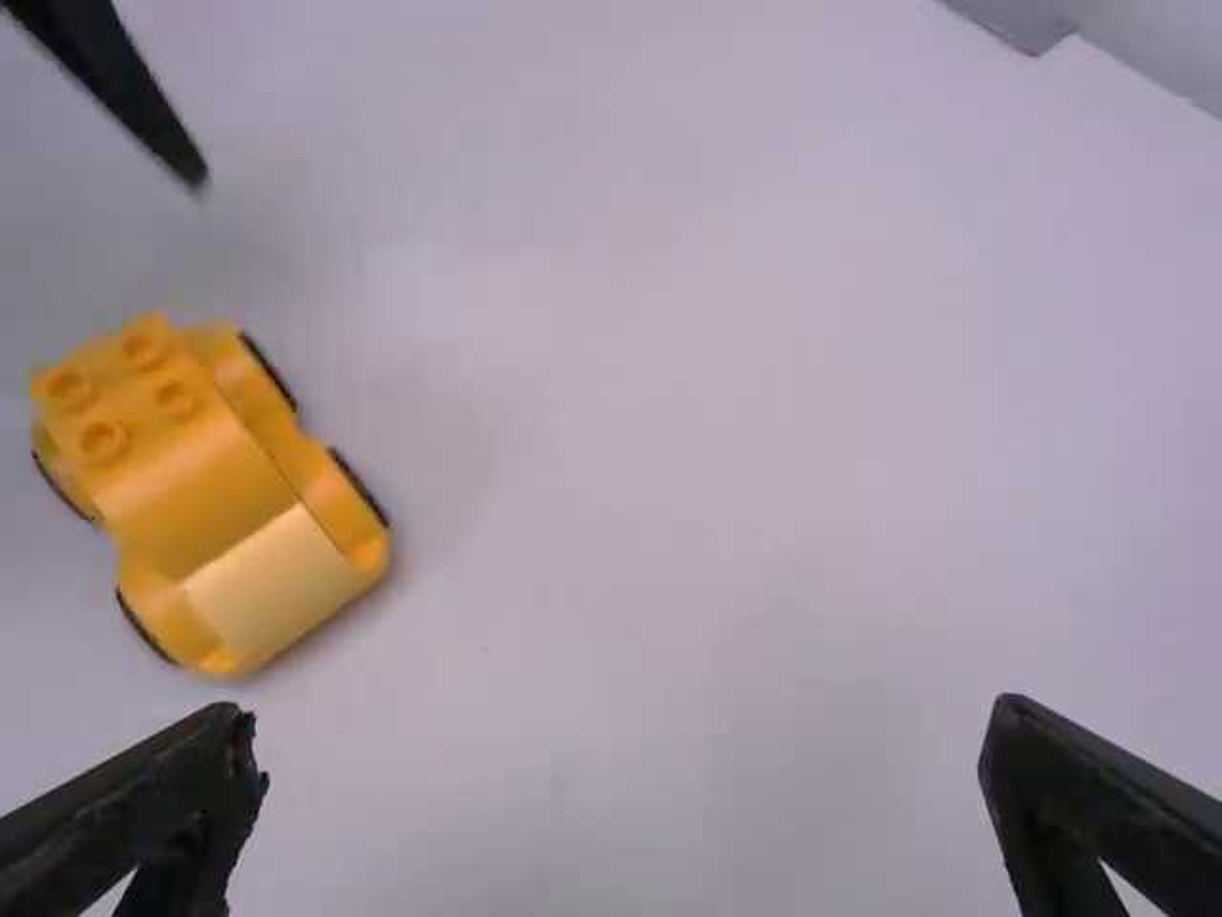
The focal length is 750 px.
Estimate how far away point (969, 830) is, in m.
0.184
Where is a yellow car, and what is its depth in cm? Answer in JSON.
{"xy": [243, 526], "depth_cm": 17.0}
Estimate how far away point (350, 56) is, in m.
0.299
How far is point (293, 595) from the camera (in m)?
0.179
